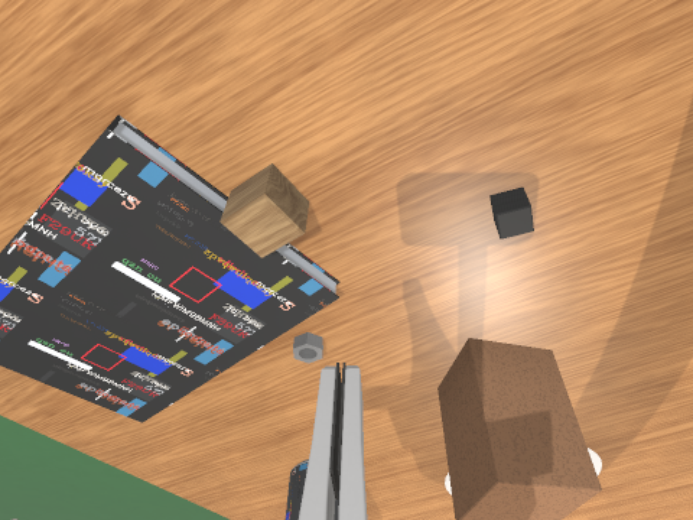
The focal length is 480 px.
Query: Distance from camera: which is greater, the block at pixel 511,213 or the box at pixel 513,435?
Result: box
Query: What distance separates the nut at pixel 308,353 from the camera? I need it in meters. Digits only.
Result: 0.337
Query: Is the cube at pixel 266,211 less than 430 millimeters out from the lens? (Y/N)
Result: Y
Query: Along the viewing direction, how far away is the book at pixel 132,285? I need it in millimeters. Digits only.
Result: 282
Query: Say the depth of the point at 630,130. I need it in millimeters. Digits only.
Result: 222
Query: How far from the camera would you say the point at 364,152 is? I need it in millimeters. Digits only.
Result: 235
